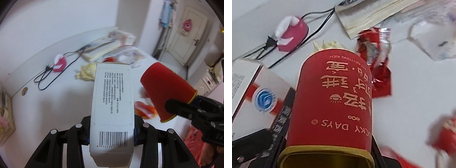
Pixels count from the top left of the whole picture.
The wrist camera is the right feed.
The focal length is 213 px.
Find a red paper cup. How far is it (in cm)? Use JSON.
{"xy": [332, 110], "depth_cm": 9.8}
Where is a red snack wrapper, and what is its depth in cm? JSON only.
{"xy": [374, 58], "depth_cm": 30.4}
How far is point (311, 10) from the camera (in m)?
0.504
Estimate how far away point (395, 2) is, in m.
0.377
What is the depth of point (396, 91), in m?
0.307
